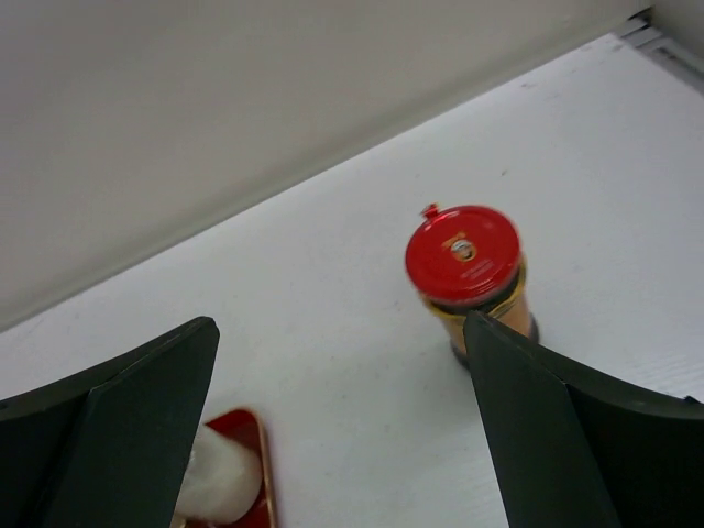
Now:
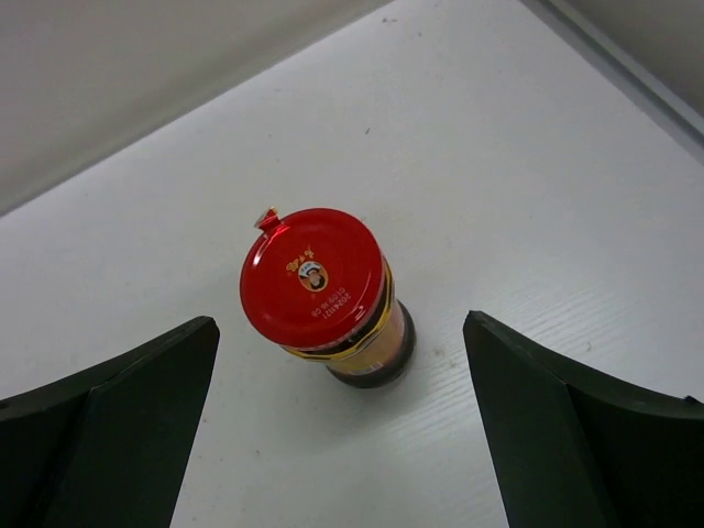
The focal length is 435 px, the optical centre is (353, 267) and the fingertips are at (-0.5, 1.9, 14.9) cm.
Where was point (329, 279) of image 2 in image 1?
[477, 253]
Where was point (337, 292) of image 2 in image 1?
[481, 261]
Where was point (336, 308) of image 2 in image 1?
[479, 273]
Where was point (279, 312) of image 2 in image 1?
[434, 274]
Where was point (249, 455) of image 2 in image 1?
[380, 429]
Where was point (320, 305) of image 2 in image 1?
[467, 270]
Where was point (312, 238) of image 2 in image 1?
[466, 224]
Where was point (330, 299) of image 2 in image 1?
[476, 266]
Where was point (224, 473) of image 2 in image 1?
[357, 441]
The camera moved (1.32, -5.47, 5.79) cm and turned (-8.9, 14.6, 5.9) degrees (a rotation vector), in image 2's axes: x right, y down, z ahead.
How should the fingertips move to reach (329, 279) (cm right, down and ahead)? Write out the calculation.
Match in image 1: (477, 253)
Lens distortion: small
Corrected for the turn = (477, 253) rotated by (8.9, -14.6, -5.9) degrees = (359, 179)
Shift in y = 179 - 279 = -100 px
Pixels from centre = 179 - 267 = -88 px
Depth = (focal length * move down - pixels from centre * move ahead) / shift = (435 * (-5.47) - (-88) * 5.79) / (-100) = (-2379.45 - (-509.52)) / (-100) = -1869.93 / (-100) = 18.7 cm
Right of the camera = (x - centre x) * depth / focal length = (329 - 353) * 18.7 / 435 = -1.0 cm
Down from the camera = (y - centre y) * depth / focal length = (279 - 267) * 18.7 / 435 = 0.5 cm
Offset = (right, down, depth) - fingertips = (-1.0, 0.5, 18.7) - (-0.5, 1.9, 14.9) = (-0.5, -1.4, 3.8) cm
If I closed now, would that point be between the fingertips? no
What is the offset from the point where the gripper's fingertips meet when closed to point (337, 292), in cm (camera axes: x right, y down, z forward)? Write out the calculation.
Match in image 1: (481, 261)
Lens distortion: small
Corrected for the turn = (481, 261) rotated by (8.9, -14.6, -5.9) degrees = (363, 187)
Shift in y = 187 - 292 = -105 px
Pixels from centre = 187 - 267 = -80 px
Depth = (focal length * move down - pixels from centre * move ahead) / shift = (435 * (-5.47) - (-80) * 5.79) / (-105) = (-2379.45 - (-463.2)) / (-105) = -1916.25 / (-105) = 18.2 cm
Right of the camera = (x - centre x) * depth / focal length = (337 - 353) * 18.2 / 435 = -0.7 cm
Down from the camera = (y - centre y) * depth / focal length = (292 - 267) * 18.2 / 435 = 1.0 cm
Offset = (right, down, depth) - fingertips = (-0.7, 1.0, 18.2) - (-0.5, 1.9, 14.9) = (-0.2, -0.9, 3.3) cm
If I closed now, would that point be between the fingertips? no
